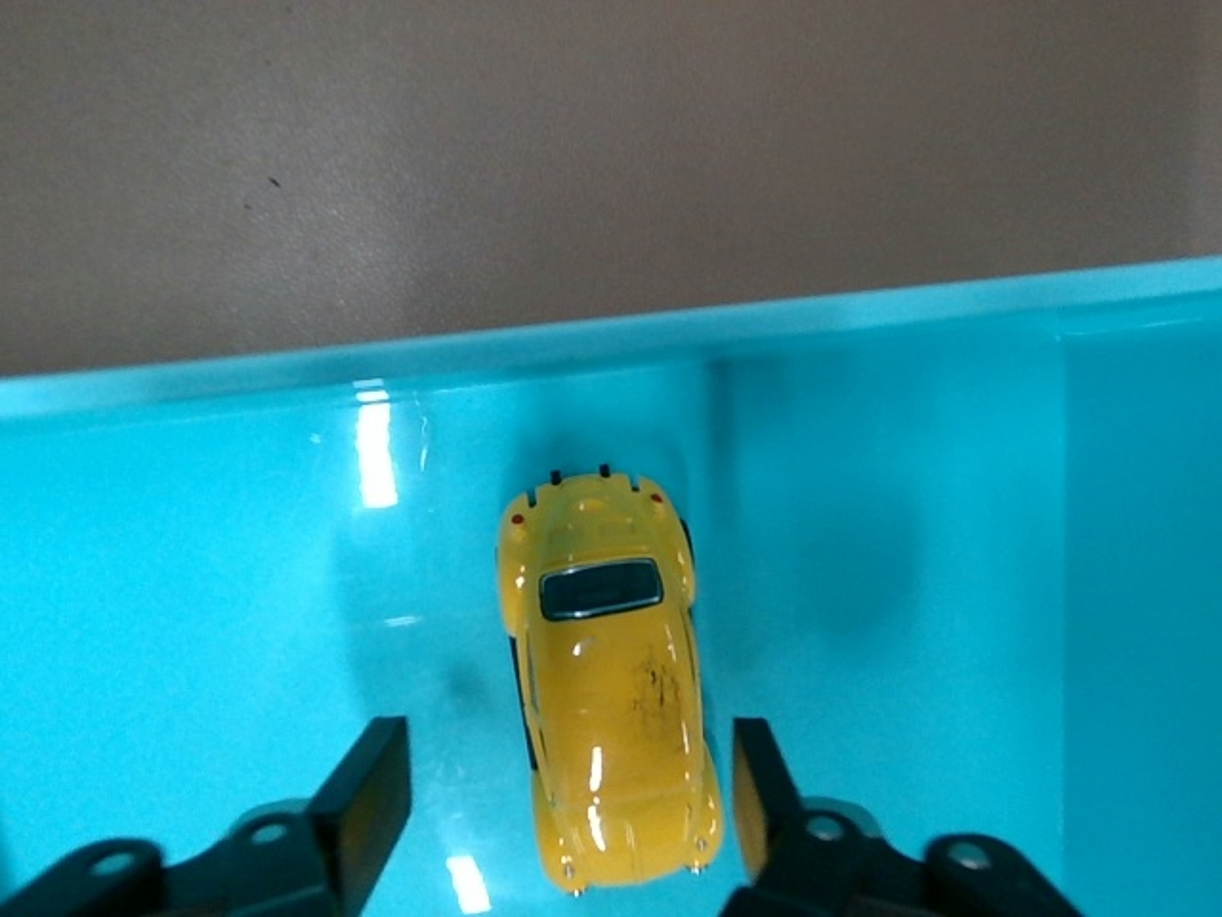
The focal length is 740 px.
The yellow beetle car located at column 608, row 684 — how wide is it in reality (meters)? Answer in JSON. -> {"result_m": 0.036}
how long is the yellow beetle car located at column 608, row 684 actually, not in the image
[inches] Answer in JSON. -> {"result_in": 3.3}
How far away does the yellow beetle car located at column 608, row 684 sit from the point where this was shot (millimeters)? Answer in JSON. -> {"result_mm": 144}
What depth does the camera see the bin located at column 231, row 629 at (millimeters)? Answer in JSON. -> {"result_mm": 177}
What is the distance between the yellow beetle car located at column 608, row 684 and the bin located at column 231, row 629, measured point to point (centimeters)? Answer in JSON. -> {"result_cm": 9.7}
